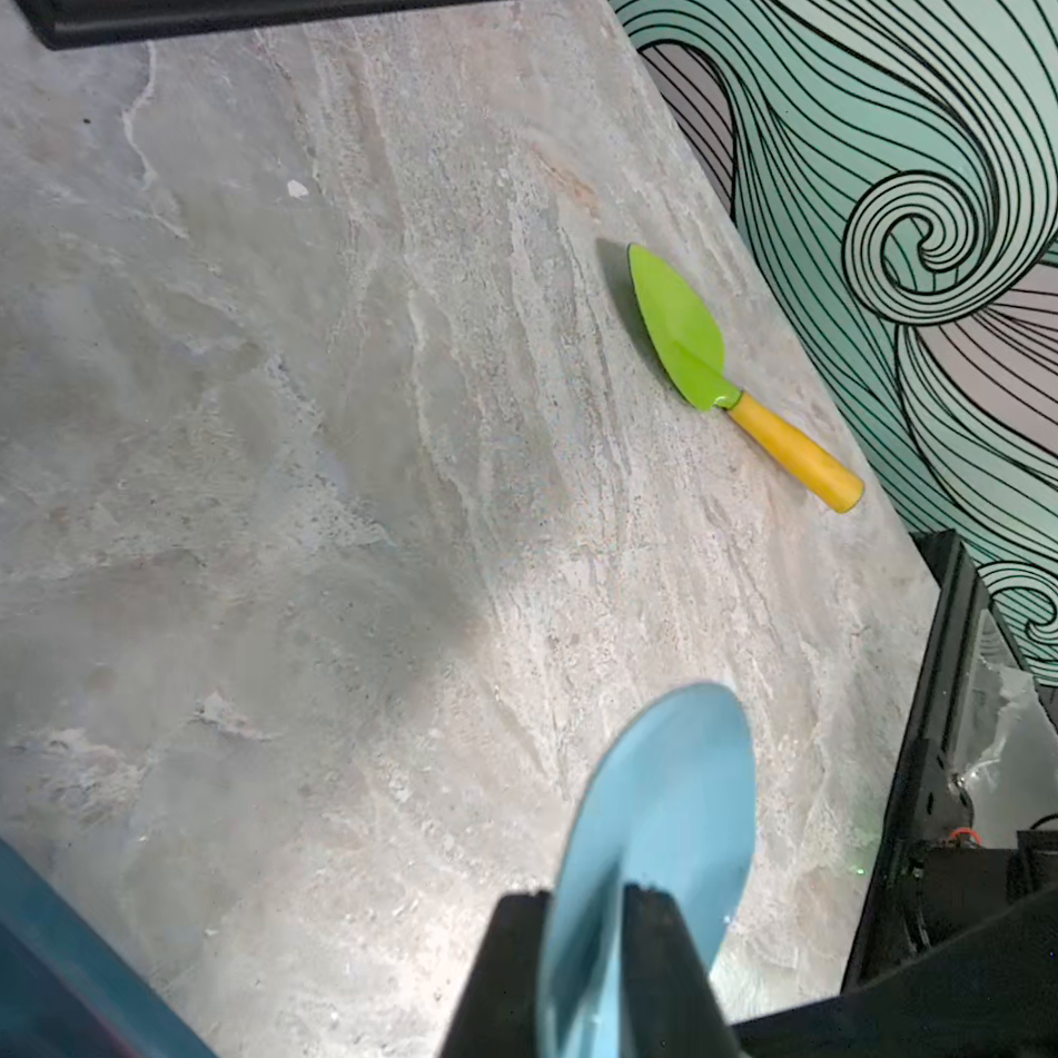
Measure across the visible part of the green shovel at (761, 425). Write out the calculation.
Real size ≈ 19.4 cm
Edges: (633, 280), (837, 511)
Size in pixels = √((837 - 633)² + (511 - 280)²) = 308 px
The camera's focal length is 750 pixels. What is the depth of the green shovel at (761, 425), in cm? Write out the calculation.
Depth = focal length × real size / size in pixels = 750 × 19.4 / 308 = 47.2 cm
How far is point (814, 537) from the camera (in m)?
0.50
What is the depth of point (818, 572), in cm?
49.0
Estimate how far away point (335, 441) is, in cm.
27.5
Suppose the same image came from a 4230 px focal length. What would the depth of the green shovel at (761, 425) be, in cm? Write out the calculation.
Depth = focal length × real size / size in pixels = 4230 × 19.4 / 308 = 266.4 cm
